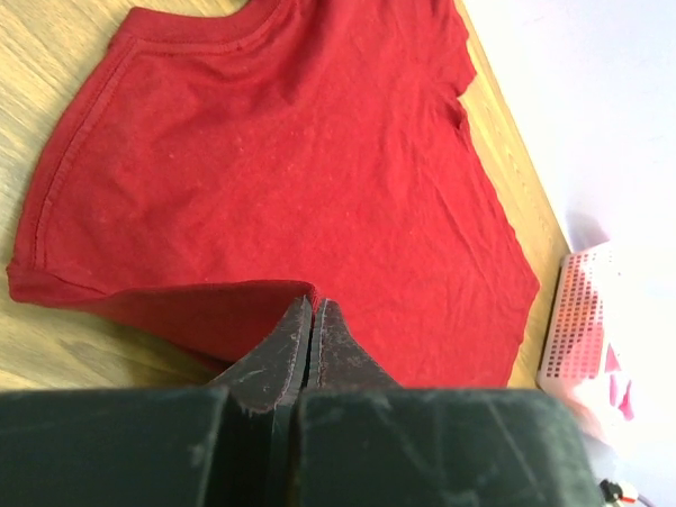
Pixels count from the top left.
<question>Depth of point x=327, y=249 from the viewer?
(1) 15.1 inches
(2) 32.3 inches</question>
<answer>1</answer>
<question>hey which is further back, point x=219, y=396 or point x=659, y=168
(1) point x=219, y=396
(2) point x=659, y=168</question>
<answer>2</answer>
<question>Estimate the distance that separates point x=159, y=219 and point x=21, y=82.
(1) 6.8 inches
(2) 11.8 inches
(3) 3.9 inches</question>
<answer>3</answer>
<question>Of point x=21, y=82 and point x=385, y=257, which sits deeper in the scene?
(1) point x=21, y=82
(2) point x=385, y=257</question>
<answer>2</answer>
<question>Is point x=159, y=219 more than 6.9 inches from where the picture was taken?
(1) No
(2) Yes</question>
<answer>2</answer>
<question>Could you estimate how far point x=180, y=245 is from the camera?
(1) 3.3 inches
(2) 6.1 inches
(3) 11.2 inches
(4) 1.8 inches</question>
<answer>3</answer>
